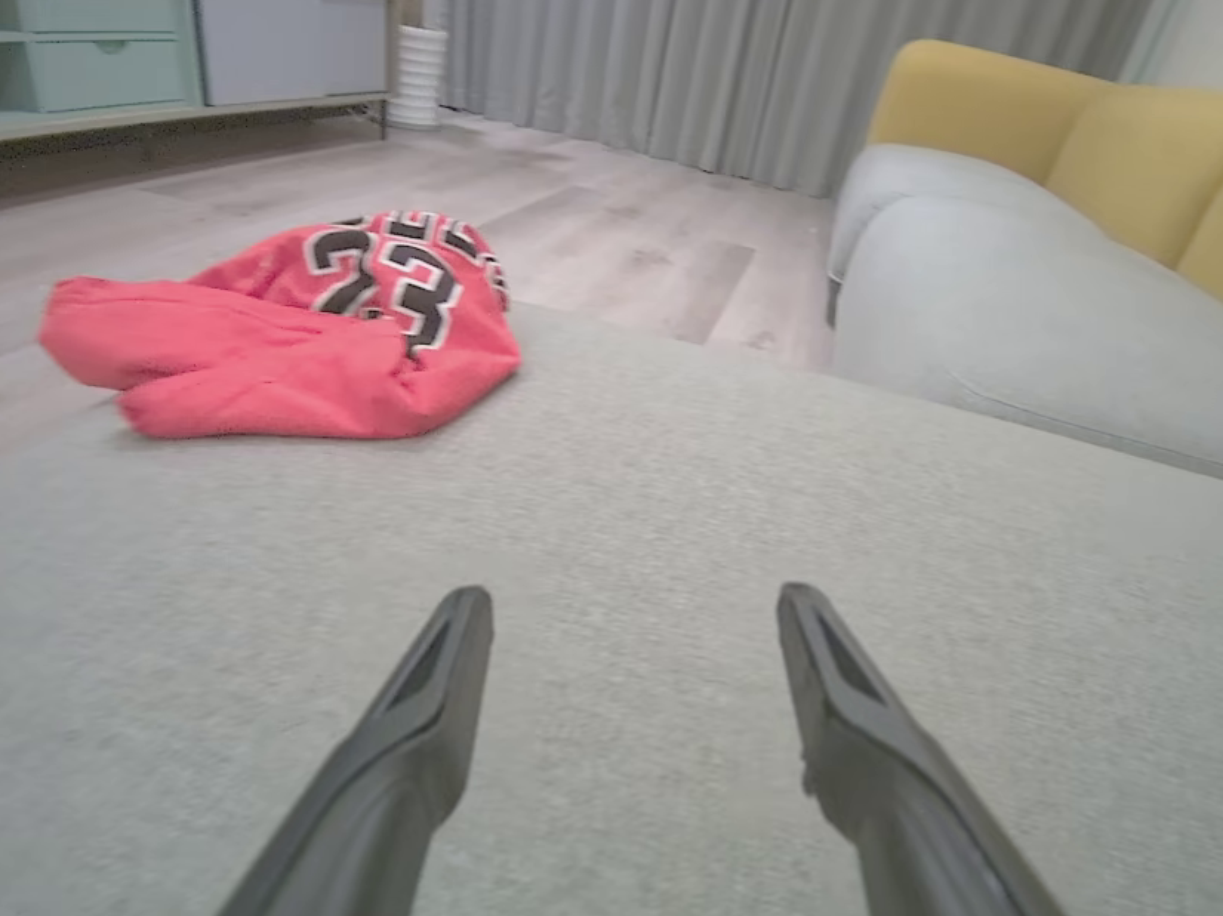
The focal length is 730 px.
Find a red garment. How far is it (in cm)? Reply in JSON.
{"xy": [225, 364], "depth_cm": 32.7}
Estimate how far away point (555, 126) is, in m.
3.541
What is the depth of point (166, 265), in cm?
138.5
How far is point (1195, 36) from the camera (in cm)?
230.6
